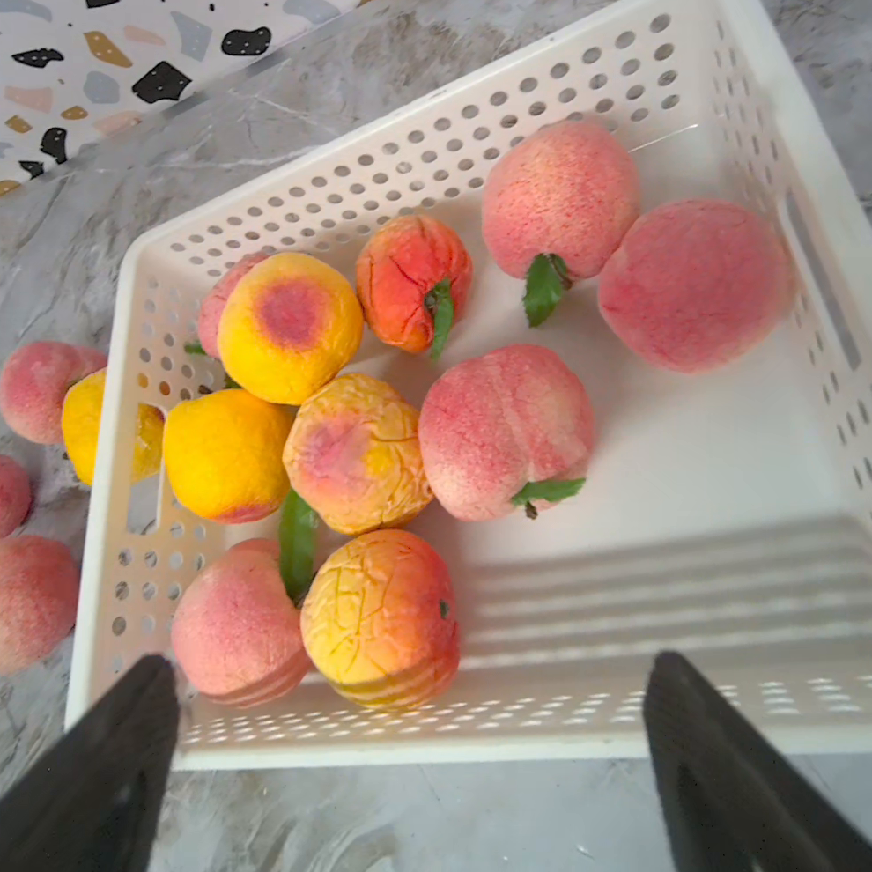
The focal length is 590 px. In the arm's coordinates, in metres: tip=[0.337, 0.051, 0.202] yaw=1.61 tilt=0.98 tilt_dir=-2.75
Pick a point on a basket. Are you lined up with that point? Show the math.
Basket: pixel (585, 738)
Spot straight below the gripper: (620, 659)
Error right in the image ~ 0.000 m
Error up in the image ~ -0.019 m
Image right, in the arm's axes = (cos(yaw), sin(yaw)) = (cos(1.61), sin(1.61)) = (-0.039, 0.999)
Image up, in the arm's axes = (-sin(yaw), cos(yaw)) = (-0.999, -0.039)
Move = error right * image right + error up * image up = 0.000 * (-0.039, 0.999) + (-0.019) * (-0.999, -0.039) = (0.019, 0.001) m
Target = tip + move = (0.337, 0.051) + (0.019, 0.001) = (0.356, 0.052) m
Distance to move = sqrt(0.019**2 + 0.001**2) = 0.019 m
Lined up (within 0.02 m)? 0.019 < 0.02, so yes
